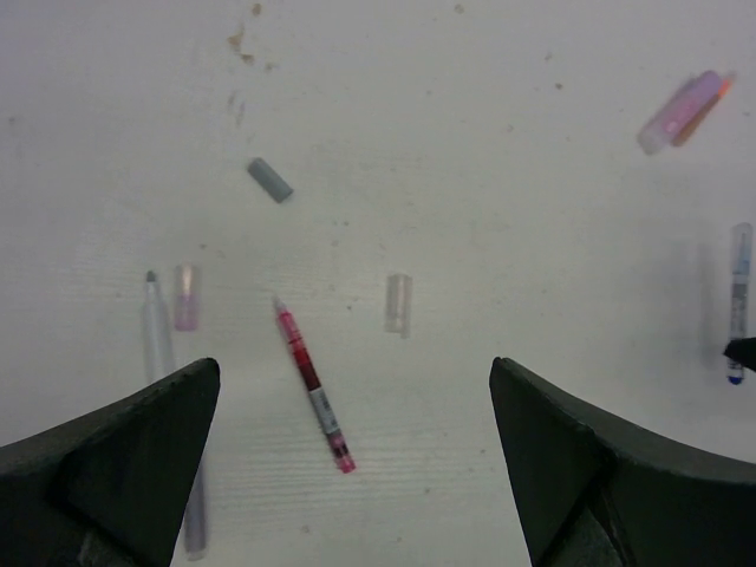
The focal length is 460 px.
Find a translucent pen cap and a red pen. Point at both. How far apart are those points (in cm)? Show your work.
Translucent pen cap: at (187, 272), depth ≈ 28.1 cm
Red pen: at (337, 443), depth ≈ 29.6 cm
Offset in the image plane ≈ 14.2 cm
Depth offset = 29.6 − 28.1 = 1.5 cm
Distance = √(offset in the image plane² + depth offset²) = √(14.2² + 1.5²) = 14.3 cm
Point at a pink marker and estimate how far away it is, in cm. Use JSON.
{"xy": [702, 89], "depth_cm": 43.7}
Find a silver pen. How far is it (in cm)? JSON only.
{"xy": [156, 321], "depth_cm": 27.0}
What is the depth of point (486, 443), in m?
0.338
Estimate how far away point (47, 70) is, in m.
0.267
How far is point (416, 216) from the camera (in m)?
0.337
